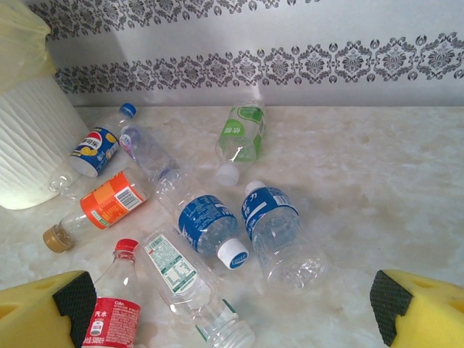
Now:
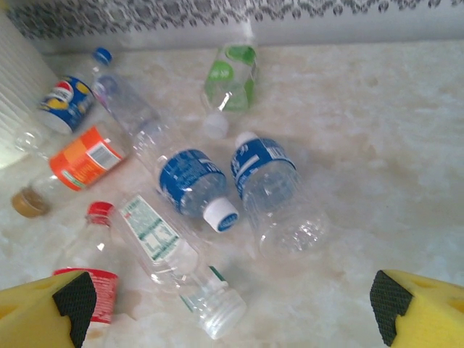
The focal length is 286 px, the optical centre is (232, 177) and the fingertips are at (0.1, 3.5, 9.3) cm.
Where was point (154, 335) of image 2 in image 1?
out of view
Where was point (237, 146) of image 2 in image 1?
[247, 193]
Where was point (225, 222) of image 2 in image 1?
[237, 260]
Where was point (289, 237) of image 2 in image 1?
[293, 274]
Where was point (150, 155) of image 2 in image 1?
[171, 199]
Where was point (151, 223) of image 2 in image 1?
[172, 259]
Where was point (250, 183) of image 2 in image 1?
[259, 225]
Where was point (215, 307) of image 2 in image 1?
[227, 336]
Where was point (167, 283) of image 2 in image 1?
[184, 314]
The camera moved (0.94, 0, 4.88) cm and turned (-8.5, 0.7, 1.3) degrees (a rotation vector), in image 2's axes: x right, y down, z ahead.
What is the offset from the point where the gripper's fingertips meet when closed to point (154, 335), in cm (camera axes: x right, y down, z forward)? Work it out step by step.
Match in image 1: out of view, so can't triangulate
Depth by eye ~ 27.5 cm
Right of the camera ~ -7.5 cm
Down from the camera ~ 15.4 cm
From the fingertips = (right, down, depth) - fingertips = (-7.5, 15.4, 27.5) - (0.1, 3.5, 9.3) = (-7.6, 11.9, 18.2) cm
Between the fingers? no
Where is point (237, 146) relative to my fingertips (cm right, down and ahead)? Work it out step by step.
Match in image 1: (247, 193)
Lens distortion: small
Without the rotation = (247, 193) rotated by (8.5, -0.7, -1.3) degrees = (243, 150)
Shift in x = 243 - 237 = 6 px, too small to triangulate
Depth by eye ~ 34.6 cm
Right of the camera = (x - centre x) * depth / focal length = (237 - 232) * 34.6 / 286 = 0.6 cm
Down from the camera = (y - centre y) * depth / focal length = (146 - 177) * 34.6 / 286 = -3.8 cm
From the fingertips = (right, down, depth) - fingertips = (0.6, -3.8, 34.6) - (0.1, 3.5, 9.3) = (0.5, -7.3, 25.3) cm
Between the fingers? no
